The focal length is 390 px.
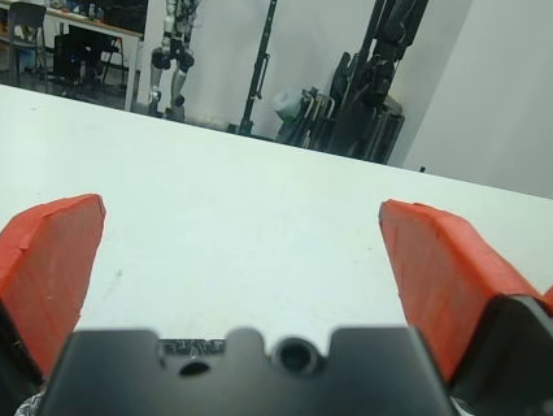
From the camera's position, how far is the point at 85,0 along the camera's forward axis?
303.5cm

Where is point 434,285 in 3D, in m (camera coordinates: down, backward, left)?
(0.020, -0.101, -0.040)

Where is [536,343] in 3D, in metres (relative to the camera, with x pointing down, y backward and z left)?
(0.024, -0.071, -0.046)

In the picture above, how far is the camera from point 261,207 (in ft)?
1.409

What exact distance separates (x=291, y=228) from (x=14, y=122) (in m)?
0.341

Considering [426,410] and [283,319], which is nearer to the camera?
[426,410]

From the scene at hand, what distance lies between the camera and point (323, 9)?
313.4 centimetres

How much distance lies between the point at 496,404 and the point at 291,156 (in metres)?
0.607

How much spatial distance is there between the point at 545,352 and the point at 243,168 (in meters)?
0.482

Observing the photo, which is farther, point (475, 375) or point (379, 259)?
point (379, 259)

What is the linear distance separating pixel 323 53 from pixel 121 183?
3.147 meters

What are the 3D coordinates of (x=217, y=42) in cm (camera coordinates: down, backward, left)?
(-125.3, -306.7, 45.4)

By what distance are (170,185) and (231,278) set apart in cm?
16.3

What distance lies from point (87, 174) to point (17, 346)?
1.084 ft

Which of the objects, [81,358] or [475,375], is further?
[475,375]

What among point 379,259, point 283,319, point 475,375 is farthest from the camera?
point 379,259

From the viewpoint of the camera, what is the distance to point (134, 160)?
1.446ft

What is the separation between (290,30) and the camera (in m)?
3.160

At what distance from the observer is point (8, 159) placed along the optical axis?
351mm

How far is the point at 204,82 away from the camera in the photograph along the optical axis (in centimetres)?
316.0

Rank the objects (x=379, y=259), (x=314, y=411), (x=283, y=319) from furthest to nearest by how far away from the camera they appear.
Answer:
1. (x=379, y=259)
2. (x=283, y=319)
3. (x=314, y=411)

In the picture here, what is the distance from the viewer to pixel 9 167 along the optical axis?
1.116 feet

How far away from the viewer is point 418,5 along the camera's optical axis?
6.152 feet
